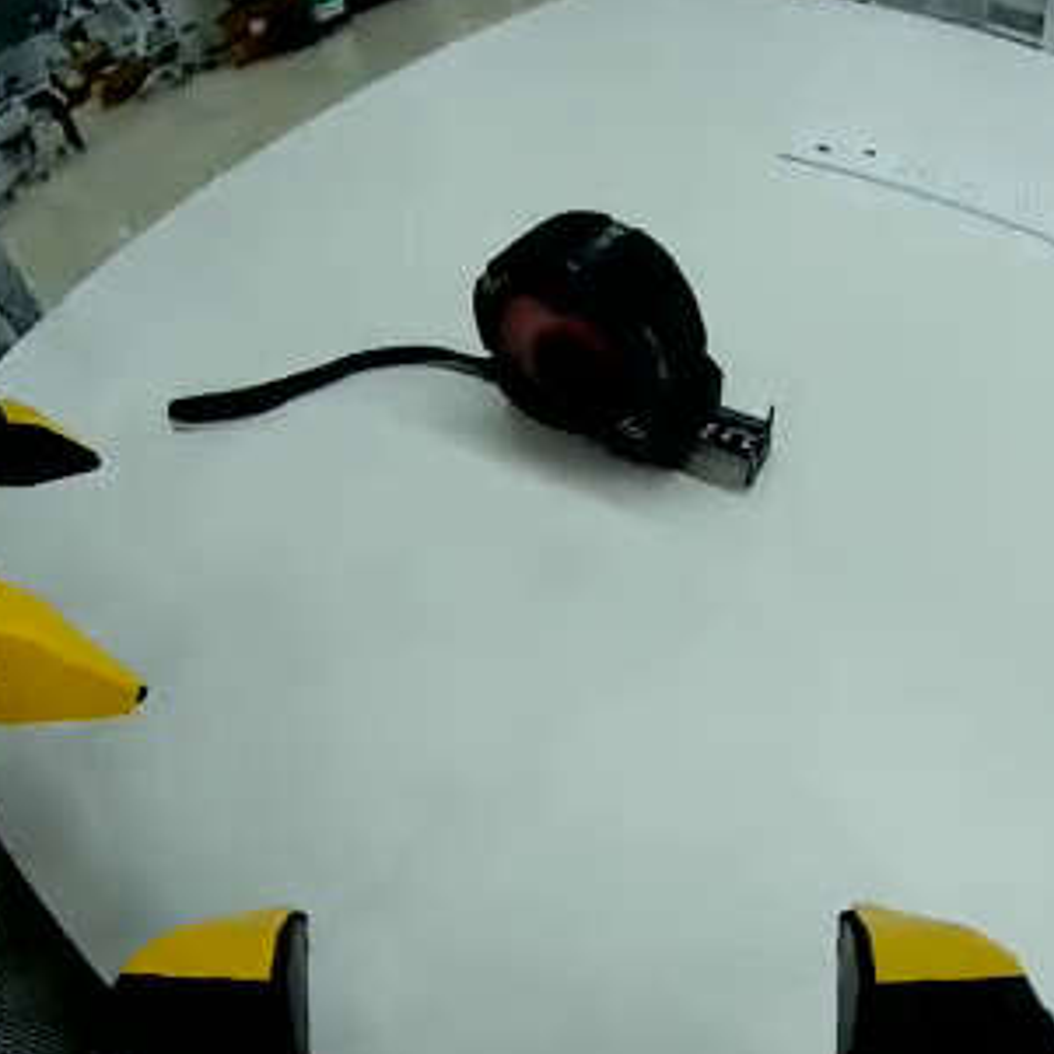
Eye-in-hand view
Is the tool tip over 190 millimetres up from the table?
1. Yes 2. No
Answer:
2
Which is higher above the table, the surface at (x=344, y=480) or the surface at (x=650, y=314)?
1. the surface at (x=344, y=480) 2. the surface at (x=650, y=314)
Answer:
2
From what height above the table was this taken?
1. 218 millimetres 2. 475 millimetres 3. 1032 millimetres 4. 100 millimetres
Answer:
1
